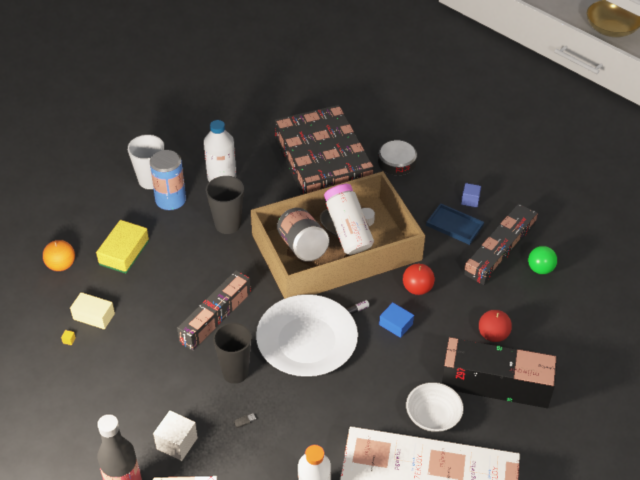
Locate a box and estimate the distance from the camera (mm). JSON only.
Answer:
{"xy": [500, 372], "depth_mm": 1873}

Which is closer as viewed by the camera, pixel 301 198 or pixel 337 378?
pixel 337 378

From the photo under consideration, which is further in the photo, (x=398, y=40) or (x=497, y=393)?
(x=398, y=40)

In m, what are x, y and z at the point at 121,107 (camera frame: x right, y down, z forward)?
(-0.470, -0.314, 2.467)

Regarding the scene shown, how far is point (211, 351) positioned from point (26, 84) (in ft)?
3.079

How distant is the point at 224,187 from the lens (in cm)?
217.9

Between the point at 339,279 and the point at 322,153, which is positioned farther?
the point at 322,153

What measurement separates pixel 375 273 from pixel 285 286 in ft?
0.650

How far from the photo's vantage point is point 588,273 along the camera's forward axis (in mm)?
2130

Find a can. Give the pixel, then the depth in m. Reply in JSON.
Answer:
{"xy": [303, 234], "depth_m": 2.032}

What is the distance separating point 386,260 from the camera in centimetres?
210.4

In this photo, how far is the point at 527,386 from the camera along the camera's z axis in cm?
187.5

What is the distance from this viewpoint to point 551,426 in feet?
6.187

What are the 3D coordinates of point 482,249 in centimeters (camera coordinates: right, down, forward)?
(33.1, 1.9, 212.2)

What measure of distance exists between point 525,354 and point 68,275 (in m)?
0.924

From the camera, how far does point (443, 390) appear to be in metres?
1.910

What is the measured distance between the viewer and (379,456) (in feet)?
5.852

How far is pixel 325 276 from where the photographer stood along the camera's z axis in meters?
2.061

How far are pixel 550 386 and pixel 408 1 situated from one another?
1281mm
